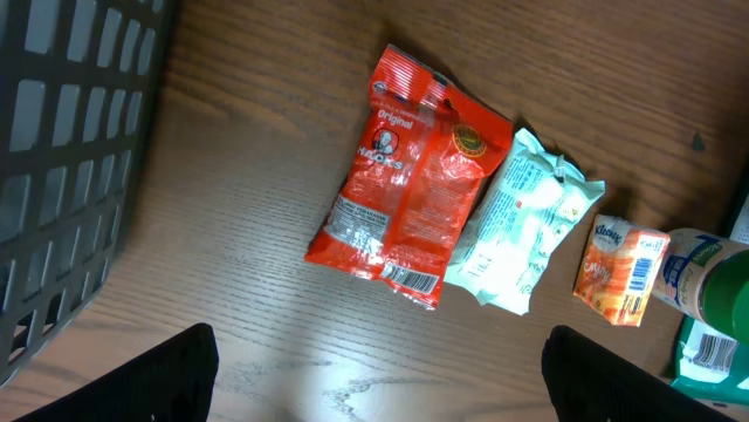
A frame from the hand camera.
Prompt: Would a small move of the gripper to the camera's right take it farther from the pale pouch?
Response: No.

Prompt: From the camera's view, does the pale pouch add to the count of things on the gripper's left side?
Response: No.

